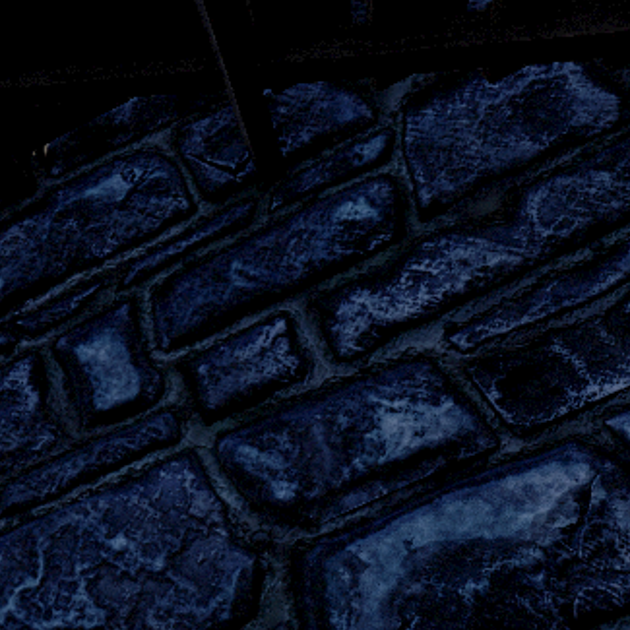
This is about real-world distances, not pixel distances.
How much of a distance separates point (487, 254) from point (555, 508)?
0.91m

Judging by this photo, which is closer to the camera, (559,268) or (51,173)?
(559,268)

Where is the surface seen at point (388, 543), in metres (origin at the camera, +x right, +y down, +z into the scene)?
(0.23, 0.75, 1.99)

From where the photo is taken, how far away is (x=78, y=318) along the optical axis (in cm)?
249

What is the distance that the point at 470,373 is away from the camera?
2.19 metres

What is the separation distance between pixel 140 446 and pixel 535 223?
5.45 feet

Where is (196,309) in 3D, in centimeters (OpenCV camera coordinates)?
(-48, -2, 244)

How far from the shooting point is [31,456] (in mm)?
2263

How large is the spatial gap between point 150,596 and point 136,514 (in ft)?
0.94

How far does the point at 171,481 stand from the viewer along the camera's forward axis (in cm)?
216

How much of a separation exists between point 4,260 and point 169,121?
0.97 metres

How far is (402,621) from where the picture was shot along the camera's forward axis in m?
1.89

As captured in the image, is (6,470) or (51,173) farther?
(51,173)

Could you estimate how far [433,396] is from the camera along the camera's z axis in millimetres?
2176

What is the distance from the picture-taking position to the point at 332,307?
236cm

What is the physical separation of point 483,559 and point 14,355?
1947mm

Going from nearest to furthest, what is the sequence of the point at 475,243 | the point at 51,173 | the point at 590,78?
the point at 475,243 → the point at 590,78 → the point at 51,173

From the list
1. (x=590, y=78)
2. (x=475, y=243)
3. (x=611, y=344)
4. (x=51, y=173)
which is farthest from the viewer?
(x=51, y=173)

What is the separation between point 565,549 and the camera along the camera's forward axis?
1927 mm

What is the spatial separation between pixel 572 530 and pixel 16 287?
2.32 m

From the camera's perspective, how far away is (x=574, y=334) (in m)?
2.21

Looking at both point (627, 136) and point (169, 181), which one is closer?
point (627, 136)

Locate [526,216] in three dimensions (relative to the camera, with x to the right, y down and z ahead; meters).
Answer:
(0.75, -0.34, 2.42)
